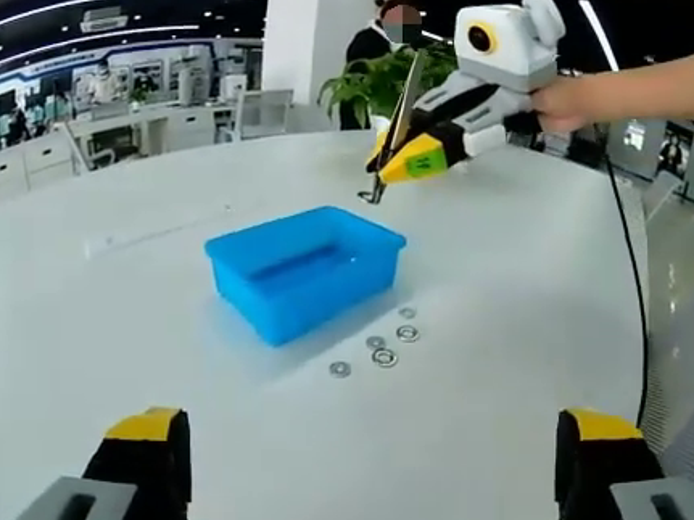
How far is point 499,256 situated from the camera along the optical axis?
1.407ft

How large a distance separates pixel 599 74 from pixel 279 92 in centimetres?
252.5

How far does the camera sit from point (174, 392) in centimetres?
21.3

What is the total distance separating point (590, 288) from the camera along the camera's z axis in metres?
0.366

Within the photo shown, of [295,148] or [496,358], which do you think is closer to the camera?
[496,358]

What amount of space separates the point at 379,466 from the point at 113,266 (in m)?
0.372

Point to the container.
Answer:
(305, 268)

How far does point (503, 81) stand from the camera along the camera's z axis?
21.7 centimetres

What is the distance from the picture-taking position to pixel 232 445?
0.602 feet

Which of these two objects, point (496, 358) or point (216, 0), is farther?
point (216, 0)

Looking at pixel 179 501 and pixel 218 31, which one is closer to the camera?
pixel 179 501

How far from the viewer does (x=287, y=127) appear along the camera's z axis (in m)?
2.584

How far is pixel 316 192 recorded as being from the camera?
24.16 inches

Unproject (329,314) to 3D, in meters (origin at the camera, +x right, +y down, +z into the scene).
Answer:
(-0.016, 0.048, 0.299)

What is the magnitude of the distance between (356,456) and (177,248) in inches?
13.26

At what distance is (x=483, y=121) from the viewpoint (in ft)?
0.703

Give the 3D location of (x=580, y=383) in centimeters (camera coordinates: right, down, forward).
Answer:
(20.0, 10.8, 22.9)

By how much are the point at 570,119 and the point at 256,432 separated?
1.158 ft
